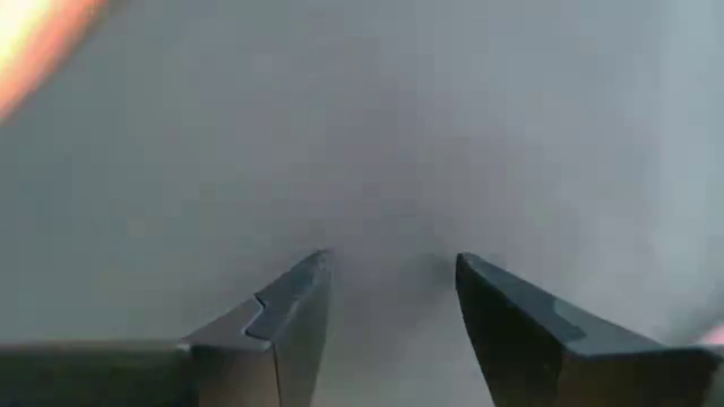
(1) Range to the surface at 522,254? Answer in a sentence.
Solution: Looking through the camera, the surface at 522,254 is about 11.2 cm away.
(2) Tell me the distance between the camera and the surface at 614,318. Answer in a sentence.
Solution: The range from the camera to the surface at 614,318 is 11.4 cm.
(3) Please estimate how far the surface at 438,313 lies from the surface at 127,215. Answer in a sentence.
Solution: A straight line from the surface at 438,313 to the surface at 127,215 would be 9.8 cm long.
(4) How far is the surface at 75,34 away from the surface at 86,195? Answer in a sentence.
Solution: Between the surface at 75,34 and the surface at 86,195, the distance is 4.6 cm.
(5) Tell me how far into the scene the surface at 402,60 sits, measured from the camera. Answer in a sentence.
Solution: The surface at 402,60 has a depth from the camera of 10.7 cm.
(6) what depth is the surface at 127,215 at
Answer in a sentence.
Solution: The estimated depth of the surface at 127,215 from the camera is 10.8 cm.
(7) The surface at 438,313 is how far from the camera? Answer in a sentence.
Solution: The distance between the lens and the surface at 438,313 is 11.2 cm.
